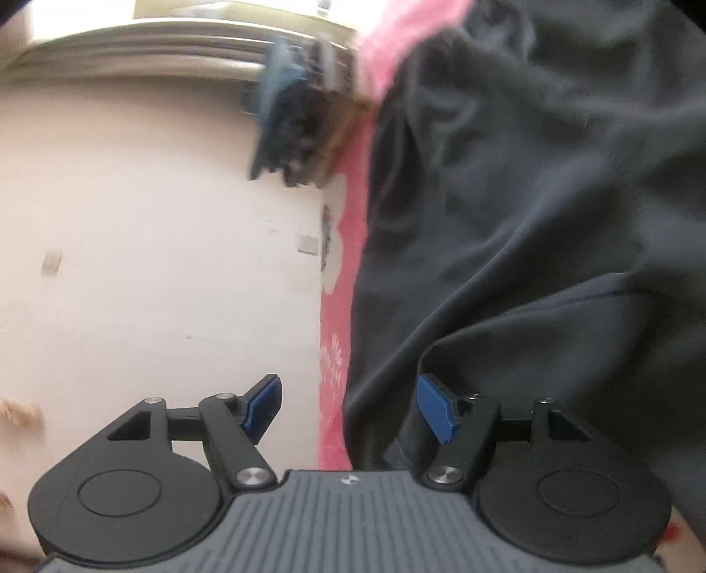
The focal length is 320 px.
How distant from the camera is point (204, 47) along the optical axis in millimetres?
1067

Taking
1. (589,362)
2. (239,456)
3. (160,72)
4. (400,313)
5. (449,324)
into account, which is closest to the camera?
(239,456)

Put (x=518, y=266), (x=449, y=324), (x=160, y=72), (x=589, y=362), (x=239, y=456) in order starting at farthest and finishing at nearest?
(x=160, y=72) → (x=449, y=324) → (x=518, y=266) → (x=589, y=362) → (x=239, y=456)

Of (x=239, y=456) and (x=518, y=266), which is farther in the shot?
(x=518, y=266)

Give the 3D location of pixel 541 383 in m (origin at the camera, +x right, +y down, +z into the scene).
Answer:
(0.096, 0.039, 0.138)

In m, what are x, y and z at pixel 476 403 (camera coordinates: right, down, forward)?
(0.037, 0.029, 0.086)

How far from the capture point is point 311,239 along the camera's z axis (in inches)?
55.03

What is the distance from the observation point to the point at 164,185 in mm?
1164

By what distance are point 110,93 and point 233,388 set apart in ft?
5.406

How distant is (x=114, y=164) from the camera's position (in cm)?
107.0

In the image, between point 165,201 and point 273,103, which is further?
point 165,201

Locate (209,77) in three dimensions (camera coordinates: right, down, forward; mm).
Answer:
(-753, -1230, 1317)

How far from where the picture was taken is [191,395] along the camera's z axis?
1.051 metres

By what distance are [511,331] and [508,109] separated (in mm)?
150

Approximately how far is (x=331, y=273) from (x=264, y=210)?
968mm

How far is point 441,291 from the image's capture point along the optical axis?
0.218 metres

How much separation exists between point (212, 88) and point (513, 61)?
1727 mm

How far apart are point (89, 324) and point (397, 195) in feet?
4.013

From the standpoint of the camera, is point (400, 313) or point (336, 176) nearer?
point (400, 313)

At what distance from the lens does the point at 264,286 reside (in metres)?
1.268

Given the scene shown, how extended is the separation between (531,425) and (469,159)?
0.620 feet

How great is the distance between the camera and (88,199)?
1000 millimetres

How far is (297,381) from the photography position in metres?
1.232
